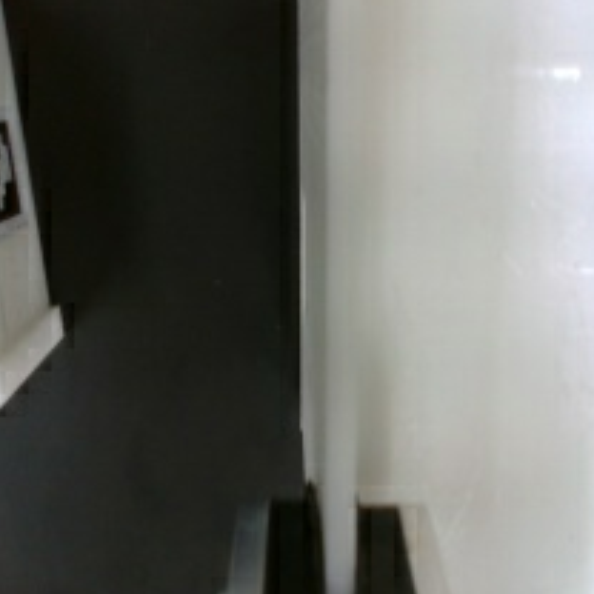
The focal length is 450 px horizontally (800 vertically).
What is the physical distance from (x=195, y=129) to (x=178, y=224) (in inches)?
0.91

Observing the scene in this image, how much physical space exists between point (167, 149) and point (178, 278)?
0.03 meters

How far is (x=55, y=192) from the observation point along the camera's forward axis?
0.19 m

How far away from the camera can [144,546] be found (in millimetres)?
209

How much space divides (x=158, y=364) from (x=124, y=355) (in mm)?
15

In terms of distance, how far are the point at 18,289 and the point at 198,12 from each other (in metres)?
0.09

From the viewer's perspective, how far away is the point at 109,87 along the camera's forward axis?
180mm

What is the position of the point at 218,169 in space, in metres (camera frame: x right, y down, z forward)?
(-0.032, -0.029, 0.184)

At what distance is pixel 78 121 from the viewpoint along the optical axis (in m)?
0.18

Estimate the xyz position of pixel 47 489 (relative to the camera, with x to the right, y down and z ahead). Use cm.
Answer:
(-11.2, 4.8, 20.5)

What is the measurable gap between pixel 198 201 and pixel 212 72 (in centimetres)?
2.9

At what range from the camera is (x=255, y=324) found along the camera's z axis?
193 mm

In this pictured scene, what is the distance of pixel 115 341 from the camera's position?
7.67 inches

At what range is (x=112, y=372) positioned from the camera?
19.7 centimetres

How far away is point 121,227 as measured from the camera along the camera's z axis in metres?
0.19

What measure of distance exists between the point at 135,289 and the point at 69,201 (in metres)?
0.03

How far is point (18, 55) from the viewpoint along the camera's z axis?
17.8 cm

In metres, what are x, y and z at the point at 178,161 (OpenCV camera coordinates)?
(-0.048, -0.031, 0.184)
